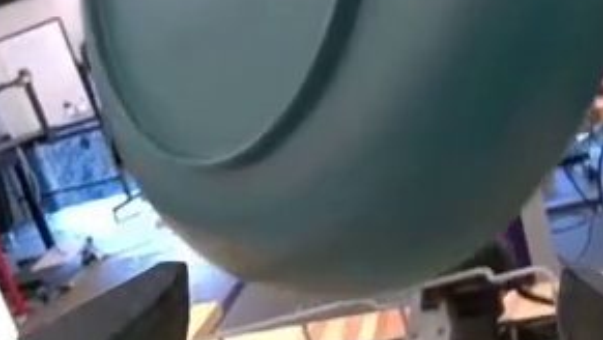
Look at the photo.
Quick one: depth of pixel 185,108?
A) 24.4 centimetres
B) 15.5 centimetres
B
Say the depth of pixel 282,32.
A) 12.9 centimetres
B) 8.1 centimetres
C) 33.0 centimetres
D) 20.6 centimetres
A
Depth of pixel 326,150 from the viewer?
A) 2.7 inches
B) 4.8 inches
B
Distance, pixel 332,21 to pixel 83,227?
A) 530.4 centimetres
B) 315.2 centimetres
A
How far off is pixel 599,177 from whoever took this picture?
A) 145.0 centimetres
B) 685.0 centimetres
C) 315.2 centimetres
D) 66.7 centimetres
C
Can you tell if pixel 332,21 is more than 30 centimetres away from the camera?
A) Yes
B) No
B
